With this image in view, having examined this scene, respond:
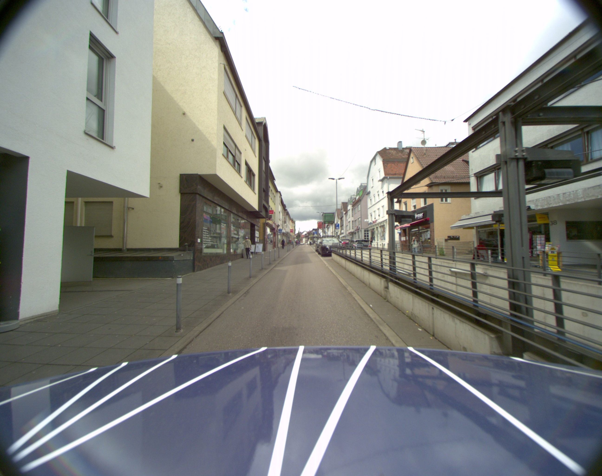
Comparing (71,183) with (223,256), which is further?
(223,256)

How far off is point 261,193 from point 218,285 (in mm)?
12138

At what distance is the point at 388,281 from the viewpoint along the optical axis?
5.07 metres

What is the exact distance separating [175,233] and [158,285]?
2.78 meters

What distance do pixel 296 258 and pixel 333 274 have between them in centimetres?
916

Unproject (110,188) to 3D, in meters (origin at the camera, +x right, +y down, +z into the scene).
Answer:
(-4.87, -1.32, 5.36)

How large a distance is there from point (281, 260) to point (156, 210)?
30.7 ft

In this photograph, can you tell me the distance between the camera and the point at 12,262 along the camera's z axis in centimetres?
359

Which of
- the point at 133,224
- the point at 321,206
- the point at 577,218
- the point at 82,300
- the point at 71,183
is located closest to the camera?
the point at 71,183

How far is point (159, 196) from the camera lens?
938 centimetres

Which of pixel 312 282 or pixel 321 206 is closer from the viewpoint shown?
pixel 312 282

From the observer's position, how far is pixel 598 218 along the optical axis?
1007 cm

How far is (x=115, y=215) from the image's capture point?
369 inches

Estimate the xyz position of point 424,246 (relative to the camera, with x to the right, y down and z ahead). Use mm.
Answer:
(12514, 656, 21572)

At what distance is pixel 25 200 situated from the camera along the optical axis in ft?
12.2

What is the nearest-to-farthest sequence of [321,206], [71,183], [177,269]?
[71,183]
[177,269]
[321,206]

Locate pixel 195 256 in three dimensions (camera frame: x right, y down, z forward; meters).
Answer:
(-4.72, 0.73, 9.33)

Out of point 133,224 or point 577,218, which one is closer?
point 133,224

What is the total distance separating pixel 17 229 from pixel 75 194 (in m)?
2.39

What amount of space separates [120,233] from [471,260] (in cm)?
2121

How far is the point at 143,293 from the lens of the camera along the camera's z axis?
250 inches

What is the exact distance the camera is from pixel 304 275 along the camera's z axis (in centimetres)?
971

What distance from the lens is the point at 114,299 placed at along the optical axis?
5764 mm
